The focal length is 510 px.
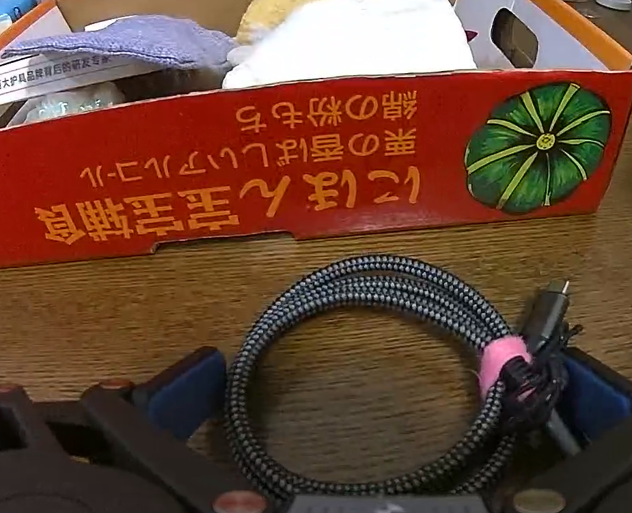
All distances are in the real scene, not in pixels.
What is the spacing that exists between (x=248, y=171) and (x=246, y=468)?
98mm

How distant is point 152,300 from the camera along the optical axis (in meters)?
0.188

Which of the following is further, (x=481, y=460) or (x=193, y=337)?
(x=193, y=337)

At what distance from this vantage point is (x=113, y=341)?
17.6 centimetres

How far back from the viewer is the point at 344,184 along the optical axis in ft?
0.594

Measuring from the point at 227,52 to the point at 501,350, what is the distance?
21.2 centimetres

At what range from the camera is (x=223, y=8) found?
341 millimetres

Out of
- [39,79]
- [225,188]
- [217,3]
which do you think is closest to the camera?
[225,188]

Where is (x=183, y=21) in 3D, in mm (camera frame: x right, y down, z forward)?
(-87, -143, 286)

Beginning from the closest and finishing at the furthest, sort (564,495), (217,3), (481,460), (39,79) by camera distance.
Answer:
(564,495) < (481,460) < (39,79) < (217,3)

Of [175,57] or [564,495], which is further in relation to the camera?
[175,57]

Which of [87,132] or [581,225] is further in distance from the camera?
[581,225]

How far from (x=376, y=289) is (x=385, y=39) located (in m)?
0.116

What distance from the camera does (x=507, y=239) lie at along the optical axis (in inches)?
7.58

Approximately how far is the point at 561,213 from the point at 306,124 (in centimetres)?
11.5

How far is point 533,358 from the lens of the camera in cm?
12.7

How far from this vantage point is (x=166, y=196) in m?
0.181

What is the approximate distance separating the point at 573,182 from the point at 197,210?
0.147 m

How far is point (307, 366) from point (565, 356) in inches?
3.12

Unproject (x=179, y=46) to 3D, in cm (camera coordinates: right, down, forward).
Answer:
(-6.0, -8.7, 19.7)

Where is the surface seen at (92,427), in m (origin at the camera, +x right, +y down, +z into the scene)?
(-0.043, 0.032, 0.087)

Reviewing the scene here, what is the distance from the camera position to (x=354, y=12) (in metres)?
0.215

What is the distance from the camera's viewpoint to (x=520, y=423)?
118 millimetres
